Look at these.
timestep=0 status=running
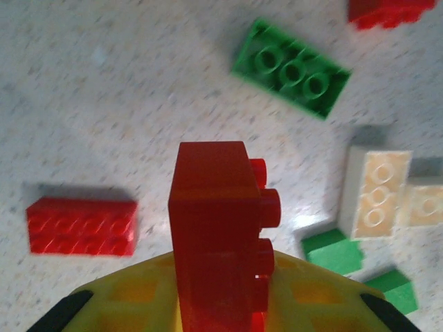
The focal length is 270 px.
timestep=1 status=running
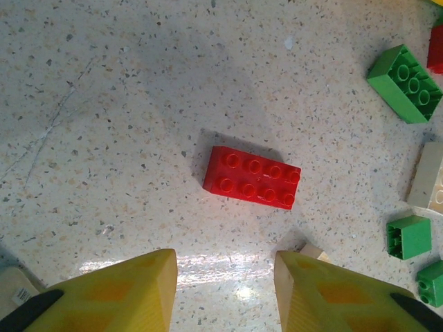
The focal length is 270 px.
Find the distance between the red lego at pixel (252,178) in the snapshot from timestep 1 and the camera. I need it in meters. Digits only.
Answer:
0.182
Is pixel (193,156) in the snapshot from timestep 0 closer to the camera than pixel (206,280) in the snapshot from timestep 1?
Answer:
Yes
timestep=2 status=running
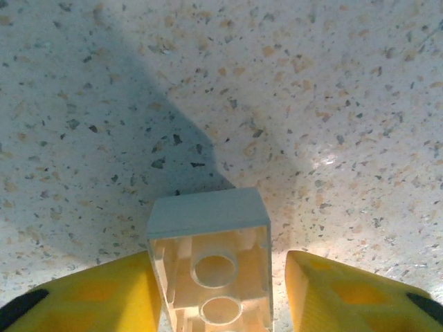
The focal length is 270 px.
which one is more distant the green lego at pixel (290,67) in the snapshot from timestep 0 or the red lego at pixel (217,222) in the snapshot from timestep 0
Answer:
green lego
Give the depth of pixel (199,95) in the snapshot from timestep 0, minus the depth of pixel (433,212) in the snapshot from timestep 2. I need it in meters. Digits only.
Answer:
0.073
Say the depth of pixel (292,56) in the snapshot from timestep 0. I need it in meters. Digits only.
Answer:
0.154
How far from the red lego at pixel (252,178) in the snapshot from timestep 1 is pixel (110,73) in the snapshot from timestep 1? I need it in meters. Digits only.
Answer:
0.112
